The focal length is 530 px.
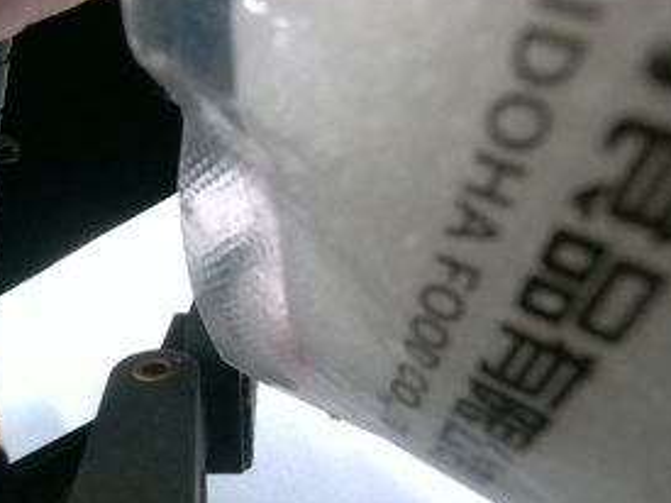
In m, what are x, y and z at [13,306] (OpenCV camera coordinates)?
(-0.225, 0.038, 0.348)

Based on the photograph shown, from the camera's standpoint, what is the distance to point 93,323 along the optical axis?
32.5 centimetres

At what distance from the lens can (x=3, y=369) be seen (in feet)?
1.032

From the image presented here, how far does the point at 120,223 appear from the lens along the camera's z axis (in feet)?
1.297

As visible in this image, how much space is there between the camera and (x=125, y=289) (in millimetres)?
342

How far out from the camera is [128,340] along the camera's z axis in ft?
1.019

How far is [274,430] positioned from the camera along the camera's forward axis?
25.2 cm

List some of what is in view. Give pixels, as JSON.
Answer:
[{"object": "packet", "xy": [501, 211]}]

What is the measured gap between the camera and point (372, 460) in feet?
0.769

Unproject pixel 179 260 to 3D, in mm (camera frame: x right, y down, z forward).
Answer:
(-107, 6, 353)

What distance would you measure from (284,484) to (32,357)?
0.191 metres

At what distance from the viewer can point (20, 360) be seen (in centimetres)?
31.6
